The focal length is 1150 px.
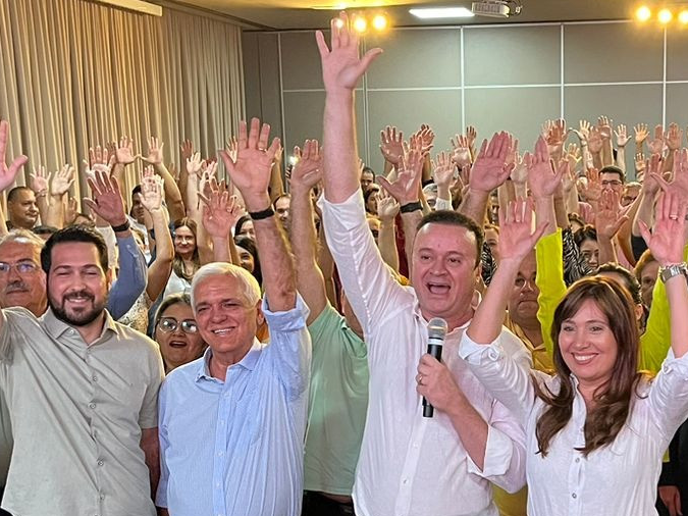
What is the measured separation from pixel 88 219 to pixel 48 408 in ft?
17.4

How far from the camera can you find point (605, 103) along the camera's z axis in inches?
556

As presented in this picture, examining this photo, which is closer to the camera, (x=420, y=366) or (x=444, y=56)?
(x=420, y=366)

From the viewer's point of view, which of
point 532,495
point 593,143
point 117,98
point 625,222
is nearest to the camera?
point 532,495

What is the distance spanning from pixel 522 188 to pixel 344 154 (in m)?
2.41

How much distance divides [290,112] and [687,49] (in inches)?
198

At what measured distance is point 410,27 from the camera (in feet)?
47.6

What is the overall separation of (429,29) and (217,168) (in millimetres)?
4742

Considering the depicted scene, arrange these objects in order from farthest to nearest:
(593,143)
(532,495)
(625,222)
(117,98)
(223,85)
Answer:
(223,85), (117,98), (593,143), (625,222), (532,495)

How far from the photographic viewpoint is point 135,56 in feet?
40.4

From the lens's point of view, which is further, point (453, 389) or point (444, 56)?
point (444, 56)

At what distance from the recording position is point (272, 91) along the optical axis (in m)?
15.2

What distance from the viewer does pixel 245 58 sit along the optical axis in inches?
600

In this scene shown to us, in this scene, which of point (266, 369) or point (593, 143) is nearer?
point (266, 369)

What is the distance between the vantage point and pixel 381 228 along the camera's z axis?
472 cm

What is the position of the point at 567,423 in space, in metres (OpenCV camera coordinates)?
(0.51, 0.37, 2.57)

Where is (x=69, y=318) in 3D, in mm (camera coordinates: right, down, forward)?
(-724, 167, 3172)

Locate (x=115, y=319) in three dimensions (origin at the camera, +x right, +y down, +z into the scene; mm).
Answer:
(-741, 208, 3887)

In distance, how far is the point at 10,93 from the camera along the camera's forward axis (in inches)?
396

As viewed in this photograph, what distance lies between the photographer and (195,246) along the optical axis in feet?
19.4

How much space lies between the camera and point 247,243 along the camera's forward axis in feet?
17.6

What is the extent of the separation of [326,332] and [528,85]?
1126 centimetres

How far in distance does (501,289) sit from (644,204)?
2.99 metres
